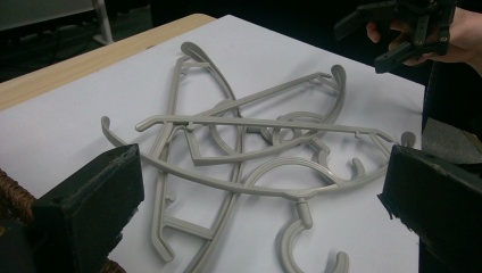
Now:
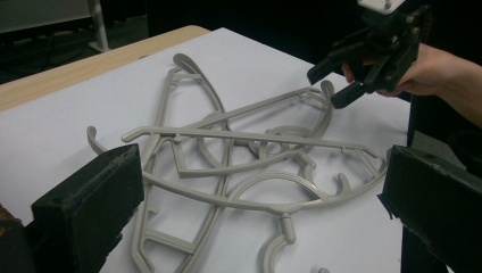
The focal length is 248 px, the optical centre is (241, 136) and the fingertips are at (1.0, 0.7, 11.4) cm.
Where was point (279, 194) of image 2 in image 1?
[294, 180]
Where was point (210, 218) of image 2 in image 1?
[227, 205]
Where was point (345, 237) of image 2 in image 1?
[361, 221]
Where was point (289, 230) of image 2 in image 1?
[306, 215]
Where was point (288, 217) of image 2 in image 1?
[304, 202]
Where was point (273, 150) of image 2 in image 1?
[286, 137]
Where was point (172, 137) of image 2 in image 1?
[185, 125]
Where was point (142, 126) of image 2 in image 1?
[155, 115]
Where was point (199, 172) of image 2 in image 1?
[213, 159]
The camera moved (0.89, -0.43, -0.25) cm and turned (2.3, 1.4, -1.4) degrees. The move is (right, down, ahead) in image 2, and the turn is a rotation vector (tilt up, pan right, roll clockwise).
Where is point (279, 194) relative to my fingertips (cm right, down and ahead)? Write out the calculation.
Same point in image 1: (294, 180)
Lens distortion: small
Corrected for the turn = (294, 180) rotated by (-2.3, -1.4, 1.4) degrees = (287, 191)
Shift in x = 287 − 279 = 8 px, too small to triangulate
Estimated depth ≈ 30.5 cm
Right of the camera = (x − centre x) × depth / focal length = (279 − 241) × 30.5 / 248 = 4.7 cm
Down from the camera = (y − centre y) × depth / focal length = (194 − 136) × 30.5 / 248 = 7.1 cm
Offset = (right, down, depth) − fingertips = (4.7, 7.1, 30.5) − (1.0, 0.7, 11.4) = (3.7, 6.4, 19.1) cm
Is that point where the fingertips would close? no
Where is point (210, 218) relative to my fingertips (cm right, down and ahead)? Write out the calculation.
Same point in image 1: (227, 205)
Lens distortion: small
Corrected for the turn = (227, 205) rotated by (-2.3, -1.4, 1.4) degrees = (219, 216)
Shift in x = 219 − 210 = 9 px, too small to triangulate
Estimated depth ≈ 26.1 cm
Right of the camera = (x − centre x) × depth / focal length = (210 − 241) × 26.1 / 248 = -3.3 cm
Down from the camera = (y − centre y) × depth / focal length = (218 − 136) × 26.1 / 248 = 8.6 cm
Offset = (right, down, depth) − fingertips = (-3.3, 8.6, 26.1) − (1.0, 0.7, 11.4) = (-4.3, 7.9, 14.7) cm
Is that point where the fingertips would close? no
